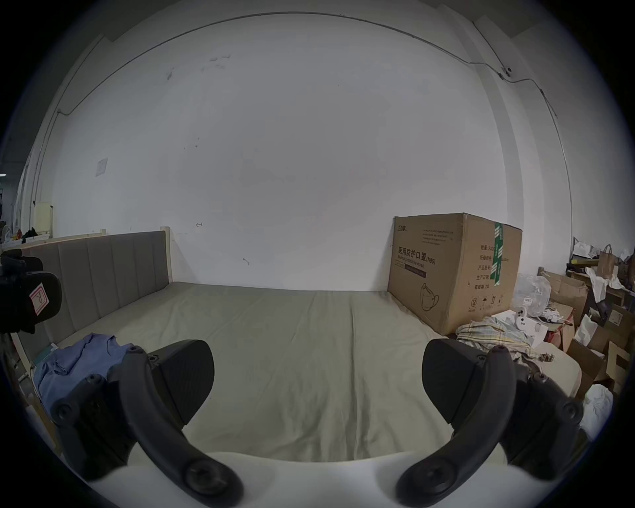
What's the camera depth reading for the spot at pixel [153, 216]? [cm] 99.7 centimeters
If I'm looking through this camera, how far away is the spot at pixel [444, 247]? [cm] 66.1 centimeters
Check whether the distance from the camera to the spot at pixel [207, 225] is below 60 centimeters. (Y/N) N
